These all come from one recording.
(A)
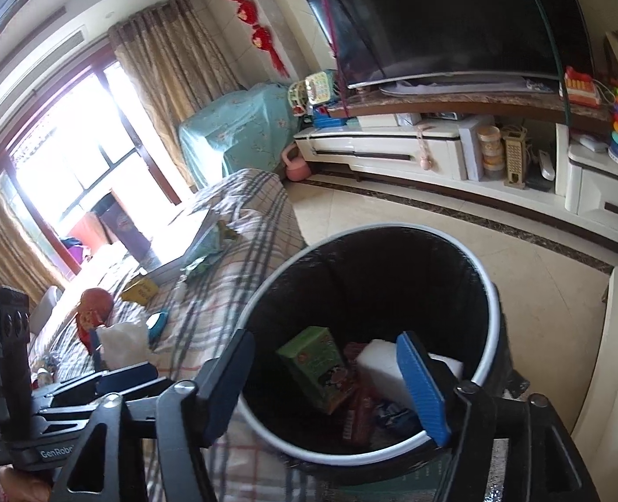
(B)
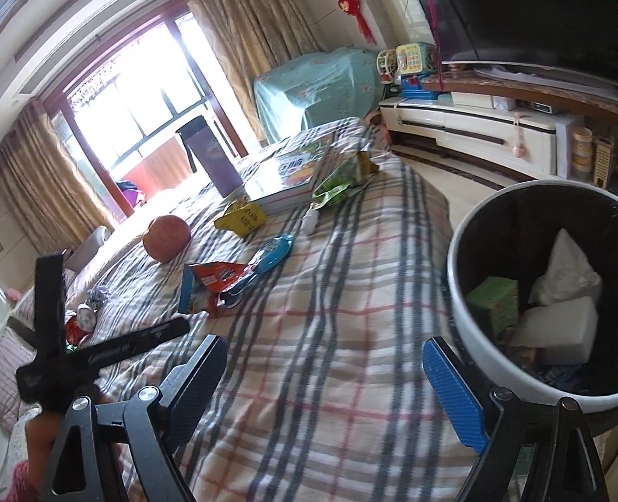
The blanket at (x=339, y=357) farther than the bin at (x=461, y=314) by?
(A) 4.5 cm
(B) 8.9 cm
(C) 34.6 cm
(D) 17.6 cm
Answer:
A
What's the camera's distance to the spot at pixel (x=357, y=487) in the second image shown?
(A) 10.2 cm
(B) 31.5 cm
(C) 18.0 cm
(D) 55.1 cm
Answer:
A
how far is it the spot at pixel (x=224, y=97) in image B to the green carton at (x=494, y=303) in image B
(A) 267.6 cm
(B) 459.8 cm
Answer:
A
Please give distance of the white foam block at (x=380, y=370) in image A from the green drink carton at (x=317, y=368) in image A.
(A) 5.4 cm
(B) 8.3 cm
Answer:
B
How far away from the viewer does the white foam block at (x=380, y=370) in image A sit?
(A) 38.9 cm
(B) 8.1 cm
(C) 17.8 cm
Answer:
C
